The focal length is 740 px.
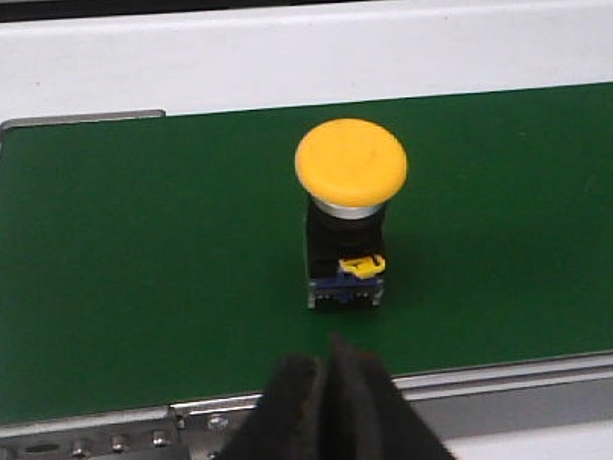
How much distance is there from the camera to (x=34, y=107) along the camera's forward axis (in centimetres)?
46.1

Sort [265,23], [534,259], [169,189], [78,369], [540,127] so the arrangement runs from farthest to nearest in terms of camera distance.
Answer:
1. [265,23]
2. [540,127]
3. [169,189]
4. [534,259]
5. [78,369]

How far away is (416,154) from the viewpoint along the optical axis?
35.3 cm

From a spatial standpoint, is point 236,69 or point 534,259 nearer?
point 534,259

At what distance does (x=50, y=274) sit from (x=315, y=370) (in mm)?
226

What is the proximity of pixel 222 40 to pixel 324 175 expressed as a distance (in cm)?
28.9

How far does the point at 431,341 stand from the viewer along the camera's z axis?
29.4 centimetres

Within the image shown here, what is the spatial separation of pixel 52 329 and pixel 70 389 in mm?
28

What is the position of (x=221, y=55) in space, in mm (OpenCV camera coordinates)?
(-56, -114, 492)

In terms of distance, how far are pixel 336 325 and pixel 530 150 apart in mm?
134

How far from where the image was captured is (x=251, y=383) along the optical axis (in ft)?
0.927

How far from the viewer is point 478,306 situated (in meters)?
0.304

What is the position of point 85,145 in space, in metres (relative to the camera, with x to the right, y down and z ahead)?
(-0.103, -0.039, 0.353)

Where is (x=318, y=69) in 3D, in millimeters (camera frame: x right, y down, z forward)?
(8, -105, 487)

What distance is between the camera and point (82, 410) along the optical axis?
27.5 centimetres

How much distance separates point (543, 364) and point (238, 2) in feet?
1.136

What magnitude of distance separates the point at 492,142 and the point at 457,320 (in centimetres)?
10.2

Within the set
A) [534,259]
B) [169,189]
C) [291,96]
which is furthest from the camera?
[291,96]

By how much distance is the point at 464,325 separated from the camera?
29.9 centimetres

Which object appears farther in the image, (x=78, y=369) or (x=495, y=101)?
(x=495, y=101)

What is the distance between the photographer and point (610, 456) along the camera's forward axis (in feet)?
1.109

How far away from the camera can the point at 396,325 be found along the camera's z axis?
0.978 ft

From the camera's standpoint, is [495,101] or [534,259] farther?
[495,101]
